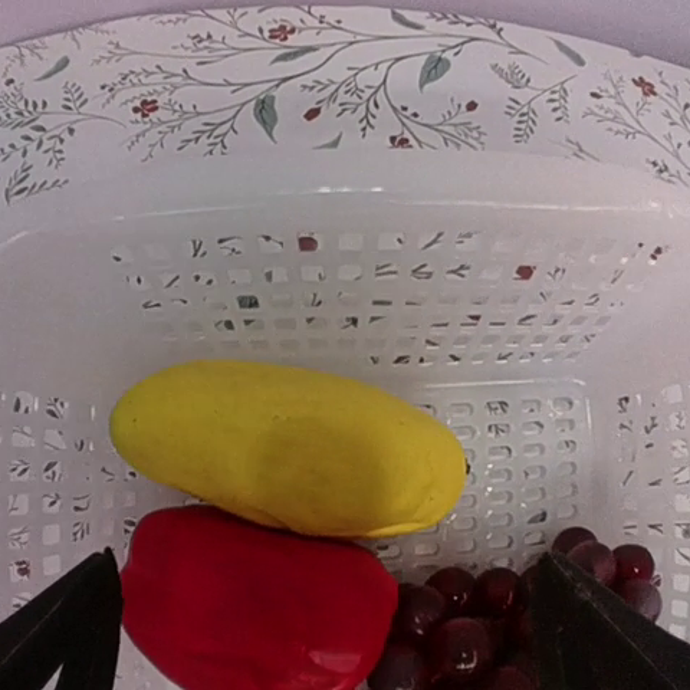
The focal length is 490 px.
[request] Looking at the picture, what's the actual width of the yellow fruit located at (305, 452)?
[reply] 0.048 m
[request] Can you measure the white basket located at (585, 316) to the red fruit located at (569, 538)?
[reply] 0.089 m
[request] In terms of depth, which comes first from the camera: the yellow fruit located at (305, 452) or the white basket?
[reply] The yellow fruit
